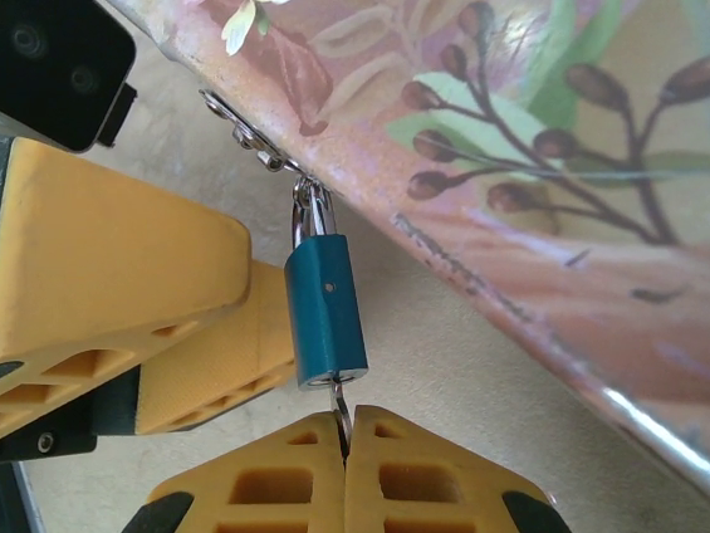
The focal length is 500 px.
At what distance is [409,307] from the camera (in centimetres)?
15.0

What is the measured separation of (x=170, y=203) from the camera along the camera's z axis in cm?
8.0

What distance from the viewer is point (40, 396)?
8.1 centimetres

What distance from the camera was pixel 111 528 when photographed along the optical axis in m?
0.228

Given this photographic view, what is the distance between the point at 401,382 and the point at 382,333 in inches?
0.64

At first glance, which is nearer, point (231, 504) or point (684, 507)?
point (231, 504)

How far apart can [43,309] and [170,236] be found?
0.068ft

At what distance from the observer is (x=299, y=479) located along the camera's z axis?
72mm

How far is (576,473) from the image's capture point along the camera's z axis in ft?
0.368

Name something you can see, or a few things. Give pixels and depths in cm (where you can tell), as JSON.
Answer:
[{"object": "padlock", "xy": [326, 312], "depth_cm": 8.5}, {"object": "pink tin", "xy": [549, 146]}, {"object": "key", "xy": [342, 407]}]

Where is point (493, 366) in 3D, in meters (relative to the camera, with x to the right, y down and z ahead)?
(0.036, 0.026, 0.130)

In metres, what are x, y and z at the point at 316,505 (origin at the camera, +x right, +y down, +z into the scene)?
(-0.005, 0.030, 0.062)

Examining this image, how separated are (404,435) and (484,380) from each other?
2.18 inches

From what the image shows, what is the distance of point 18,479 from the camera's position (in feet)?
0.996

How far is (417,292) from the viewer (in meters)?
0.150

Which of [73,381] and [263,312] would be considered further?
[263,312]

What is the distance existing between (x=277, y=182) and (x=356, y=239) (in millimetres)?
54

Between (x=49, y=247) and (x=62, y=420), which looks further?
(x=62, y=420)
